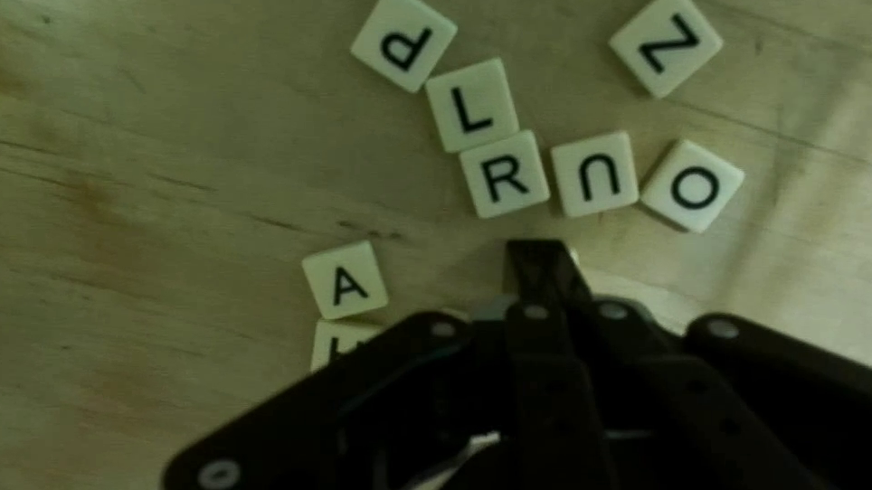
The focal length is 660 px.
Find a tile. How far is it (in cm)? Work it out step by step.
Pixel: (666, 42)
Edges: (641, 11), (692, 72)
Size in the image = sqrt((692 - 641)**2 + (72 - 11)**2) = 80 px
Physical size ~ 1.9 cm
Depth = focal length * physical size / size in the image = 660 * 1.9 / 80 = 15.7 cm
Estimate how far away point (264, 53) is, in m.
0.160
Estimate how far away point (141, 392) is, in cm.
19.6
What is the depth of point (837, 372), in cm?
10.7
